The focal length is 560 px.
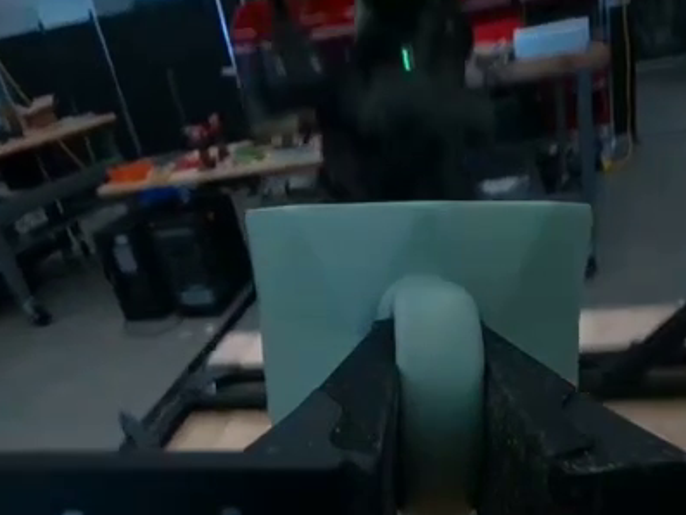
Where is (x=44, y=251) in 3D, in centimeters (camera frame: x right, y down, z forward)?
(-187.0, -3.8, 365.1)

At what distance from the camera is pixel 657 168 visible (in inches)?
143.97

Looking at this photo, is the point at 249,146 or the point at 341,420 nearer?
the point at 341,420

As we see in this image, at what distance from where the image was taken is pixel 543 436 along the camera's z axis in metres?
0.062

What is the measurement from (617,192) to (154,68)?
3.523 meters

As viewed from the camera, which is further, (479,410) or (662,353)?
(662,353)

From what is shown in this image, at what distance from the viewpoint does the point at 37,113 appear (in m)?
3.793

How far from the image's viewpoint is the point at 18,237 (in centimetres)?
350.4

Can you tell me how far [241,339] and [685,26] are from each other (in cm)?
570.0

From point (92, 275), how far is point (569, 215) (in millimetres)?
4162

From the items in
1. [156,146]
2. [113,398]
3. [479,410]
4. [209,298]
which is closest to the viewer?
[479,410]

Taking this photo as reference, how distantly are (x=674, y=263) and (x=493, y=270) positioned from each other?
110.35 inches

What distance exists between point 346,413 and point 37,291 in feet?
13.868

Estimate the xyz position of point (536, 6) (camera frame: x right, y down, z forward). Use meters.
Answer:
(1.240, -1.608, 3.463)

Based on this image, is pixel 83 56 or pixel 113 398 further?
pixel 83 56

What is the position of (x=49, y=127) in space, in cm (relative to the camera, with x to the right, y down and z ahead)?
(-189.9, -84.8, 375.8)

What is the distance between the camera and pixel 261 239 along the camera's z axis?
0.125 metres

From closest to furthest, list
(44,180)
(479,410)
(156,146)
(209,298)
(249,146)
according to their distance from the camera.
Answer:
1. (479,410)
2. (209,298)
3. (249,146)
4. (44,180)
5. (156,146)

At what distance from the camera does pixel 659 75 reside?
5253 mm

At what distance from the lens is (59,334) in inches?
123.01

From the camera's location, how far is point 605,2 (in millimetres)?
3682

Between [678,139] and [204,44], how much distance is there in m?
3.756

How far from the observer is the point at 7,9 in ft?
15.295
